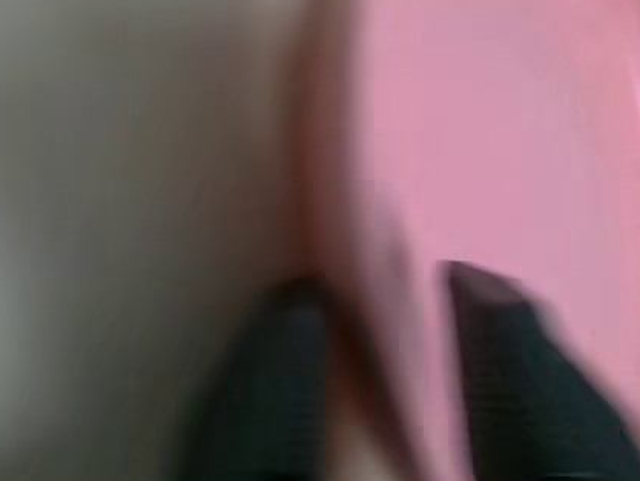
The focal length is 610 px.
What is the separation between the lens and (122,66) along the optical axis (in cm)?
9.3

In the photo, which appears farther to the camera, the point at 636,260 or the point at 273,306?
the point at 636,260

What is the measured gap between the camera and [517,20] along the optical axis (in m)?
0.165

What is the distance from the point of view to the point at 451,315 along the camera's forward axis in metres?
0.088

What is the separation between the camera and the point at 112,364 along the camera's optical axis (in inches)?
3.37

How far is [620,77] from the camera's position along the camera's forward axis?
0.202 meters

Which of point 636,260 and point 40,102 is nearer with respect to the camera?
point 40,102

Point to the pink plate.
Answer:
(525, 146)

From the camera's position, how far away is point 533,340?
75mm

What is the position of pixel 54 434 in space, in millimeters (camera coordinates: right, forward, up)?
(-36, 80, -26)

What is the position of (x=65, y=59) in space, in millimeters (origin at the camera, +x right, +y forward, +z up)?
(-37, 88, 26)

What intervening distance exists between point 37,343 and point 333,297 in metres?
0.042

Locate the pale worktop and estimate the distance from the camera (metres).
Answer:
(36, 175), 0.083 metres

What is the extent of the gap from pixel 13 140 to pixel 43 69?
12 millimetres

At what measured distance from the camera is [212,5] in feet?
0.345

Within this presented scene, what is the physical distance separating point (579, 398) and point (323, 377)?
1.17 inches

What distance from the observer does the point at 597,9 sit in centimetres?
19.1

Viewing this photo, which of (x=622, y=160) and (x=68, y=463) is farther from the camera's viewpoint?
(x=622, y=160)
